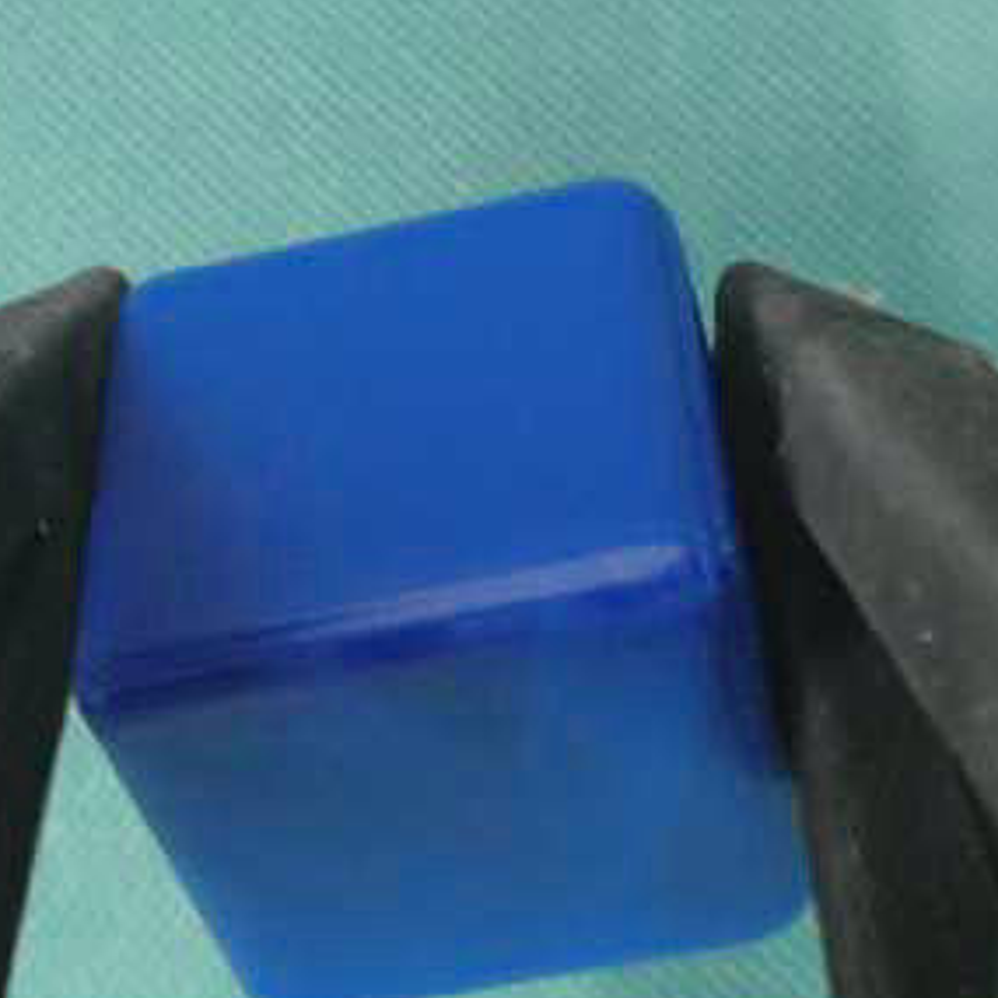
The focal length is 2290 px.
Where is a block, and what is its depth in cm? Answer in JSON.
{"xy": [404, 576], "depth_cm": 12.9}
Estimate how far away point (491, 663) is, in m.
0.128
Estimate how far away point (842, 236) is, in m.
0.208
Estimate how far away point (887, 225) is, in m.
0.208
